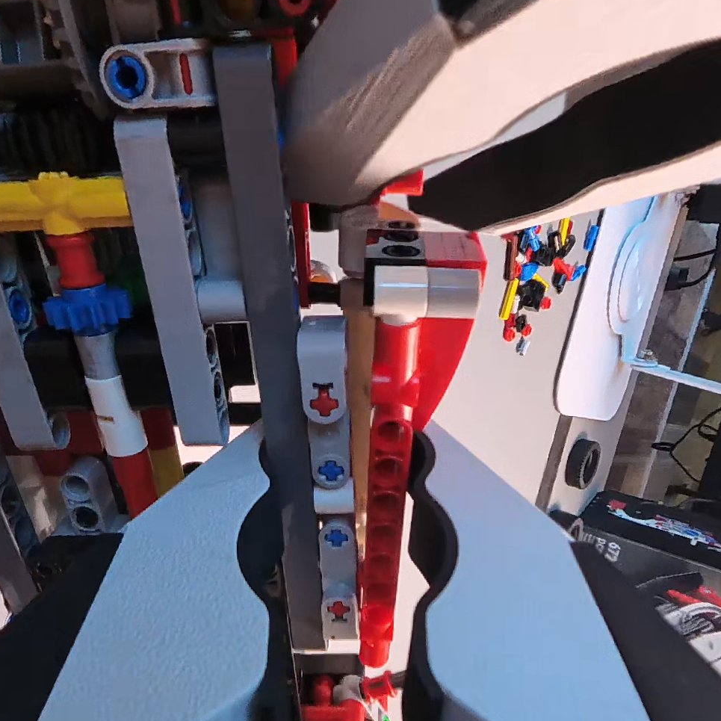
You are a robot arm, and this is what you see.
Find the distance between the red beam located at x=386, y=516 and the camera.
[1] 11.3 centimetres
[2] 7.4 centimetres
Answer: [1] 11.3 centimetres
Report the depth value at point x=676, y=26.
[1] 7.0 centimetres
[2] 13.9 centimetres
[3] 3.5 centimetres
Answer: [1] 7.0 centimetres
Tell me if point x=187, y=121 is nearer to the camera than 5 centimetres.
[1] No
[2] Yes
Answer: [1] No
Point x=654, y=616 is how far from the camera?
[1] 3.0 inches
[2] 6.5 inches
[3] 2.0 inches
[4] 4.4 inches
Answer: [1] 3.0 inches
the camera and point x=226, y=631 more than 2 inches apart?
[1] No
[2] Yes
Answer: [2] Yes
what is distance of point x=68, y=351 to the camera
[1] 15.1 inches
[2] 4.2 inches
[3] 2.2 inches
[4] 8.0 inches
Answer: [2] 4.2 inches
